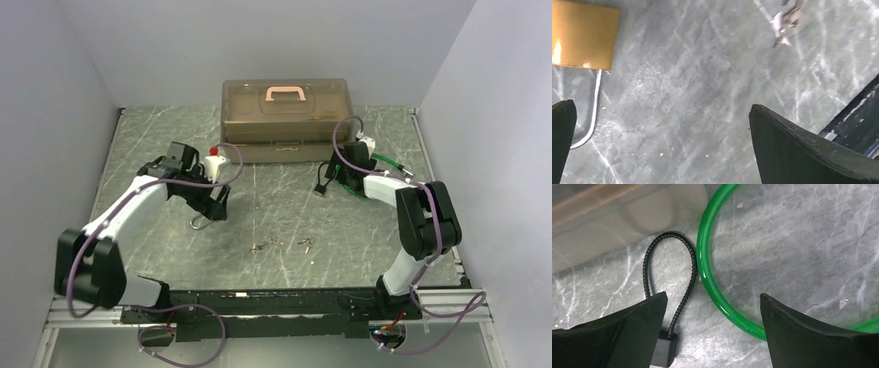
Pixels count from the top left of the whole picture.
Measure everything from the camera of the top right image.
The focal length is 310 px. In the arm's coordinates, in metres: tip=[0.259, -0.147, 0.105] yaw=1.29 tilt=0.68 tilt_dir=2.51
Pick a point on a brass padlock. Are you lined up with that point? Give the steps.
Brass padlock: pixel (574, 33)
Going straight down, the gripper lands at: (634, 65)
Gap right in the image ≈ -0.043 m
Gap up in the image ≈ 0.029 m
Image right, in the arm's axes = (cos(yaw), sin(yaw)) = (cos(1.29), sin(1.29)) = (0.277, 0.961)
Image up, in the arm's axes = (-sin(yaw), cos(yaw)) = (-0.961, 0.277)
Move = gap right · image right + gap up · image up = -0.043 · (0.277, 0.961) + 0.029 · (-0.961, 0.277) = (-0.040, -0.033) m
New position = tip + move = (0.259, -0.147) + (-0.040, -0.033) = (0.219, -0.180) m
Length of the move = √((-0.040)² + (-0.033)²) = 0.052 m
Lined up (within 0.02 m)? 0.052 ≥ 0.02, so no
